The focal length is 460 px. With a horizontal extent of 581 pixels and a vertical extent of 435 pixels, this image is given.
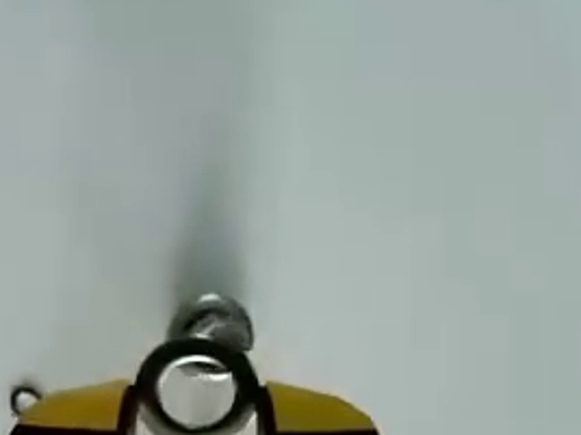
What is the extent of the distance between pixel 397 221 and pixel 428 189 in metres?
0.026

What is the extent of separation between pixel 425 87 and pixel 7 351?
0.262 metres

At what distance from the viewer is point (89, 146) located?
20.5 centimetres

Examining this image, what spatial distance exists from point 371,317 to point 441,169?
88 millimetres

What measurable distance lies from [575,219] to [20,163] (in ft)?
1.089

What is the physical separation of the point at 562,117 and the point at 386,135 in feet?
0.485

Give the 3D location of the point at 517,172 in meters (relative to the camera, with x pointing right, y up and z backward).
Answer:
(0.141, 0.025, -0.257)

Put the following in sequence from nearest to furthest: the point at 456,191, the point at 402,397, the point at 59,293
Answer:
the point at 59,293
the point at 402,397
the point at 456,191

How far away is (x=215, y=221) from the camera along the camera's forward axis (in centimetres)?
21.3

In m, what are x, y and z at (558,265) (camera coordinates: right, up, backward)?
(0.172, -0.032, -0.255)

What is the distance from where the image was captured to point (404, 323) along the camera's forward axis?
22.5cm

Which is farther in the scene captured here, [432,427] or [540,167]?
[540,167]

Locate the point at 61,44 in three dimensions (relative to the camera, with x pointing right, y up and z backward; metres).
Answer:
(-0.118, 0.093, -0.210)

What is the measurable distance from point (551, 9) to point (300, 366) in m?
0.320

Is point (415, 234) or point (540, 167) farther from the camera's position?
point (540, 167)

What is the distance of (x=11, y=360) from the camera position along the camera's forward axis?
0.591 ft

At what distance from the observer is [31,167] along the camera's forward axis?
197 mm

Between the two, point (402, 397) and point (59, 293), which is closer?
point (59, 293)

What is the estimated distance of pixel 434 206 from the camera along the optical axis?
24.0 centimetres

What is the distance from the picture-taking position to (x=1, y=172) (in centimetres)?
19.3

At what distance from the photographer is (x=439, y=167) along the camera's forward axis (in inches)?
9.62

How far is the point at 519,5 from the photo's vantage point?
0.940ft

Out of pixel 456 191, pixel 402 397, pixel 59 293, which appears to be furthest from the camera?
pixel 456 191
